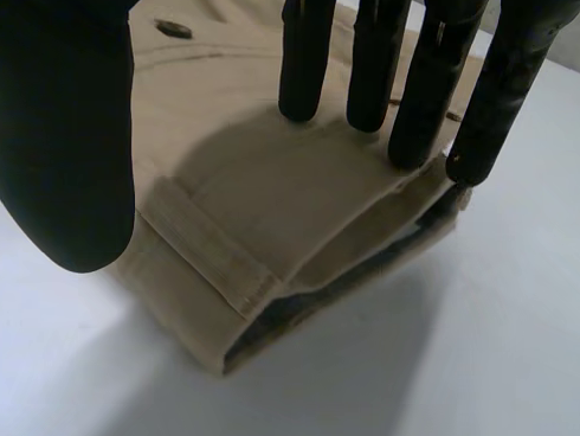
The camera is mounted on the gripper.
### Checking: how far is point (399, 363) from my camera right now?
0.174 metres

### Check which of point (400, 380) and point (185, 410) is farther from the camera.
point (400, 380)

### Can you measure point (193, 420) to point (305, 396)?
0.038 metres

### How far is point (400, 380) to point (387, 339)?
0.017 metres

